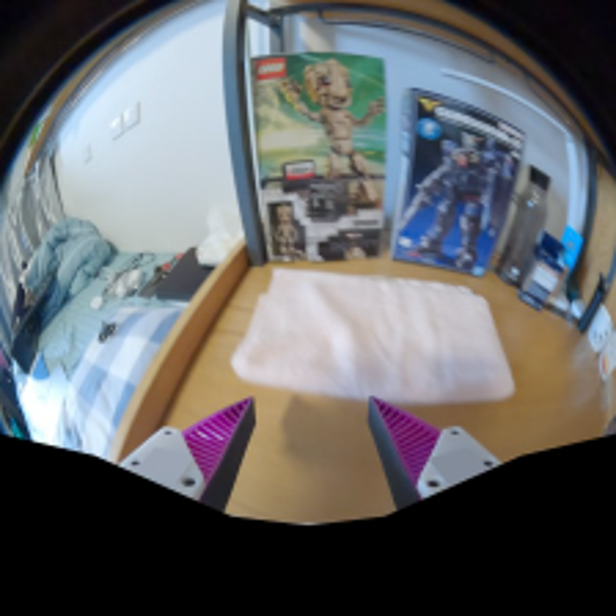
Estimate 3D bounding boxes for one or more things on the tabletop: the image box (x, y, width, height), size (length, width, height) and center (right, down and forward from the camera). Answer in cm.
1. white folded towel: [231, 270, 283, 134]; [35.4, 19.8, 1.6]; [10.1, 2.8, 29.6] cm

